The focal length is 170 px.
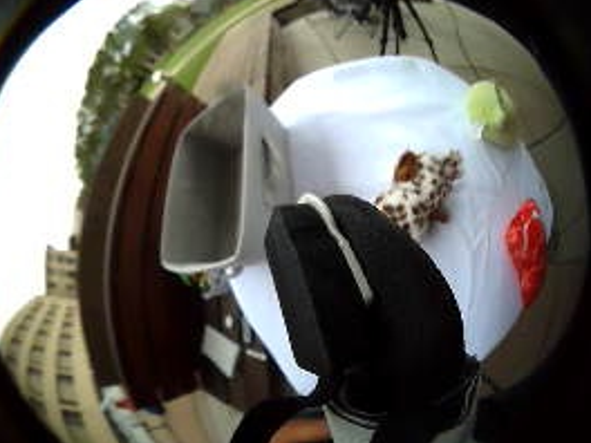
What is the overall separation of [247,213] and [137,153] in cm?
105.3

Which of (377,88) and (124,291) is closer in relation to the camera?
(377,88)

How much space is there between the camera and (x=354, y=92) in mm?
346

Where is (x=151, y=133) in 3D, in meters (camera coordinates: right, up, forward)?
(-0.895, 0.559, 0.761)

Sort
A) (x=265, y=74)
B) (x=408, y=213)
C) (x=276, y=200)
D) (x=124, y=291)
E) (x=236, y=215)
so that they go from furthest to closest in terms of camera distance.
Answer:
(x=265, y=74) > (x=124, y=291) > (x=236, y=215) > (x=276, y=200) > (x=408, y=213)

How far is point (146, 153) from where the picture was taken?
748 millimetres

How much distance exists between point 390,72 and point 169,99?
136.0 cm

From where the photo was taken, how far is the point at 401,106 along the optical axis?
0.30 m

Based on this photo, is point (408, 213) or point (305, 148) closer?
point (408, 213)

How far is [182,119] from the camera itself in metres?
0.94

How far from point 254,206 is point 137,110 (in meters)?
1.44

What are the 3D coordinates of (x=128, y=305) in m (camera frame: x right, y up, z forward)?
(-0.851, -0.494, 0.605)

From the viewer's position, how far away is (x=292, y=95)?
417mm

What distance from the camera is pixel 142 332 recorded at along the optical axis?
24.71 inches

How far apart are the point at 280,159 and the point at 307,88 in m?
0.25

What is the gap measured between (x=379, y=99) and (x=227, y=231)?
0.49m

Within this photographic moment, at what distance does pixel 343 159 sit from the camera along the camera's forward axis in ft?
1.10

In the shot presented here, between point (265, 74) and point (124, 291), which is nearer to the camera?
point (124, 291)

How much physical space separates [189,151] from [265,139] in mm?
235

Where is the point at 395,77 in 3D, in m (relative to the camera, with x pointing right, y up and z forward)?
(0.262, 0.330, 0.307)

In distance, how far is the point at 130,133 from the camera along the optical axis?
76.0 cm

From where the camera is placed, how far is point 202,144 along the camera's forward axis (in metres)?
0.40

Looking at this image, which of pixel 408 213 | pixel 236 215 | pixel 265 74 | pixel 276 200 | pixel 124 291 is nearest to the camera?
pixel 408 213
